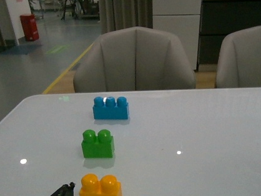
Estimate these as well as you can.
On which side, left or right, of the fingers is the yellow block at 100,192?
Left
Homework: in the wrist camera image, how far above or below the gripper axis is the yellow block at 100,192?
Down 8.9 inches
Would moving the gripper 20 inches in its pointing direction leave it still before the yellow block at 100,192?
No
